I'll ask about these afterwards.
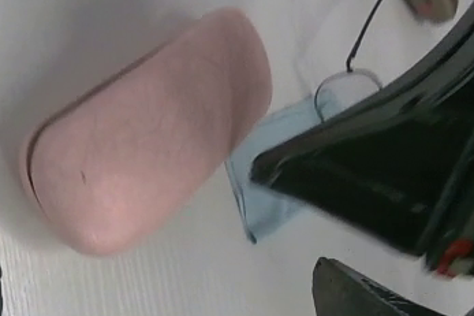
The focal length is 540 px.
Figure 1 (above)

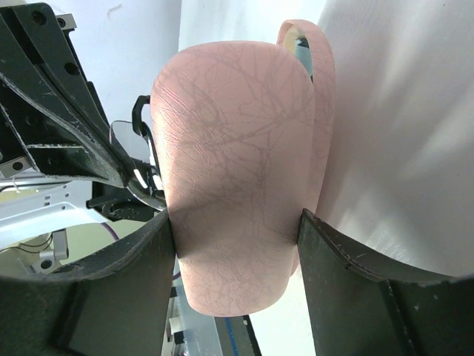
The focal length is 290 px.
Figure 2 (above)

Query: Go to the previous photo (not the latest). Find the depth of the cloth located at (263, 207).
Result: The cloth located at (263, 207) sits about 13.2 inches away.
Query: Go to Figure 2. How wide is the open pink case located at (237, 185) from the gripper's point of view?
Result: Around 2.9 inches across.
